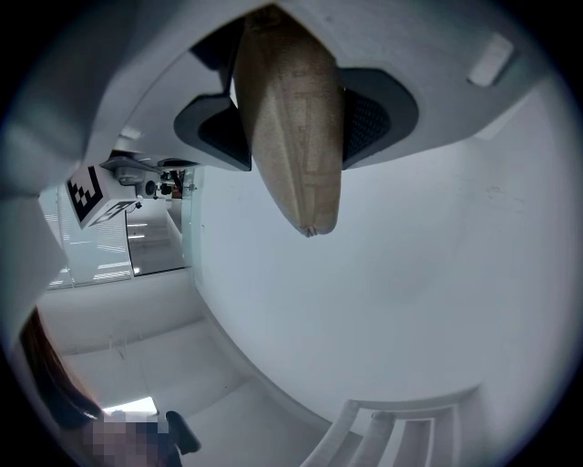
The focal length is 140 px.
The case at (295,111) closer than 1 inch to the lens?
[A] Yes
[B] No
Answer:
[B] No
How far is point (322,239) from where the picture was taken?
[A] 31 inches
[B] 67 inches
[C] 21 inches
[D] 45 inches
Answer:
[C] 21 inches
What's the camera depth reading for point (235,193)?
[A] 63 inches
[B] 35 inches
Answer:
[B] 35 inches
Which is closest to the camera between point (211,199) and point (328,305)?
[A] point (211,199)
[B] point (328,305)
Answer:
[B] point (328,305)
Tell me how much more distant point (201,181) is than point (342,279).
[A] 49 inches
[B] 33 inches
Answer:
[B] 33 inches
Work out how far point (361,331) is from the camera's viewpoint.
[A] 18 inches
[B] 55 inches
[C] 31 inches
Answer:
[A] 18 inches
